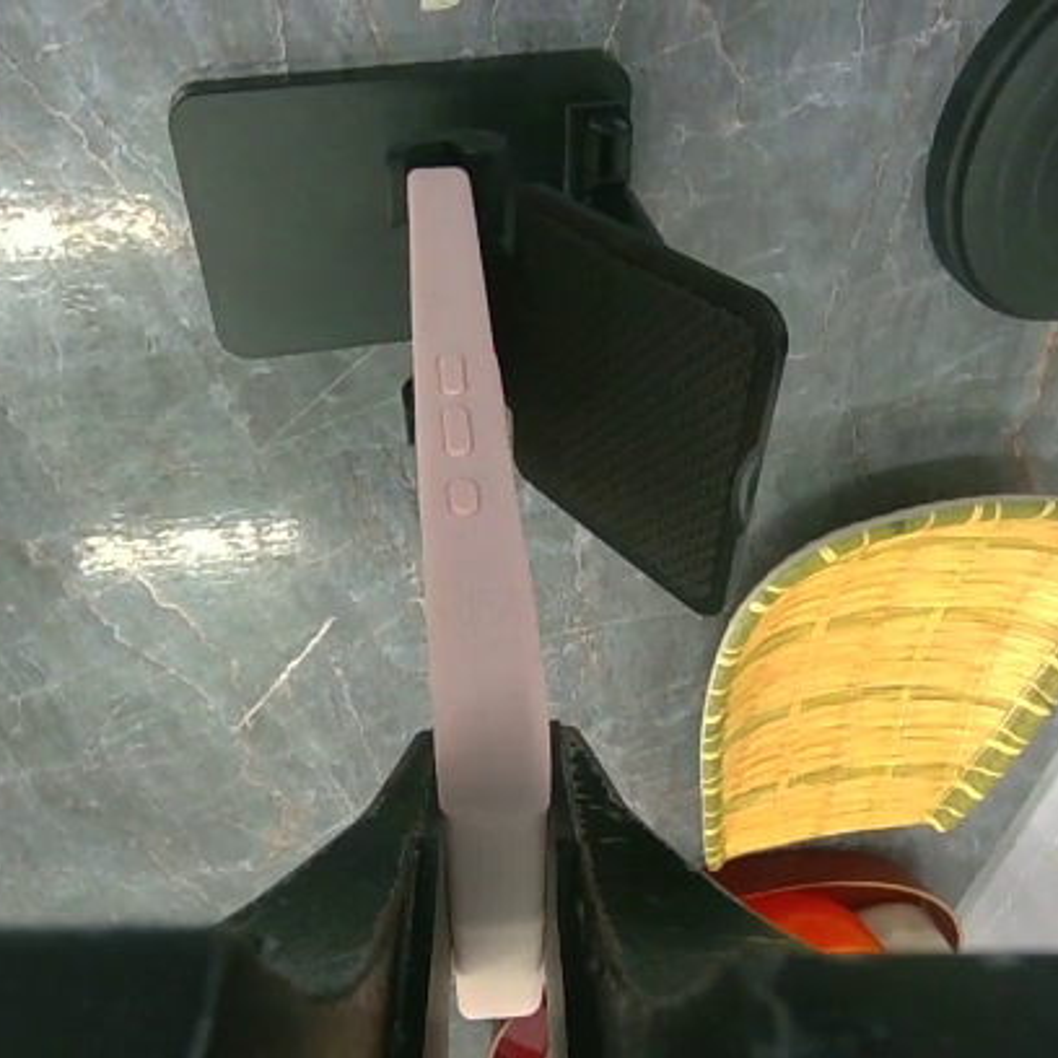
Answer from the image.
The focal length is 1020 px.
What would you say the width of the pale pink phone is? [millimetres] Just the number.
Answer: 13
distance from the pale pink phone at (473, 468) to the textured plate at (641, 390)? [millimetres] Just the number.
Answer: 62
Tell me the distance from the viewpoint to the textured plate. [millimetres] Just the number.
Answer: 186
